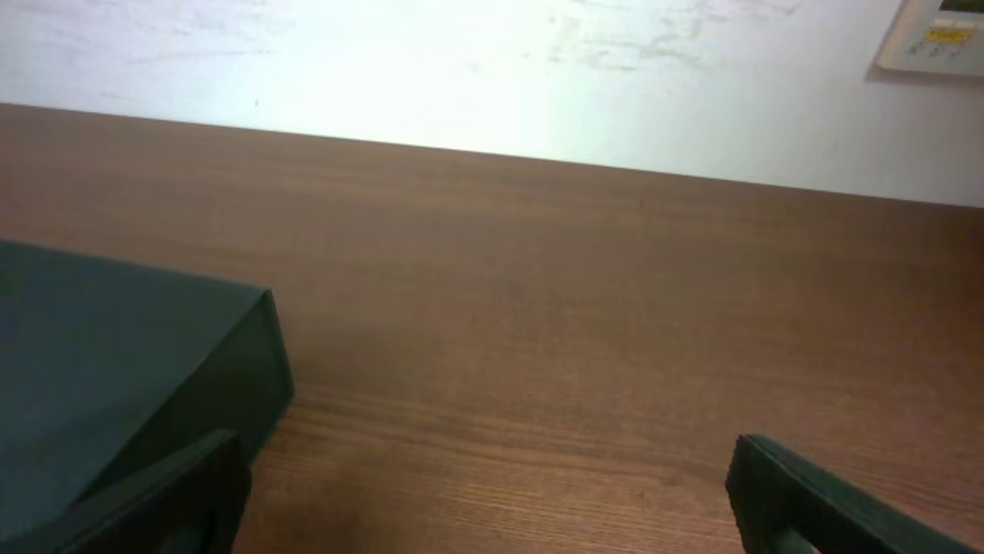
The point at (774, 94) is 4.1 inches above the table.
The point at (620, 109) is 2.8 inches above the table.
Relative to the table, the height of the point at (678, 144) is 1.5 inches.
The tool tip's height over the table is 6.4 inches.
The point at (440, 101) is 2.3 inches above the table.
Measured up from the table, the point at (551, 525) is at 0.0 inches.
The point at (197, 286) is 3.3 inches above the table.
